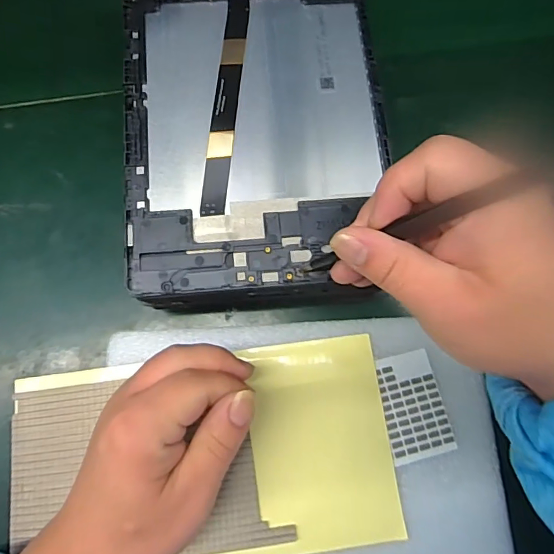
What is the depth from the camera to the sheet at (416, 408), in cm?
28.5
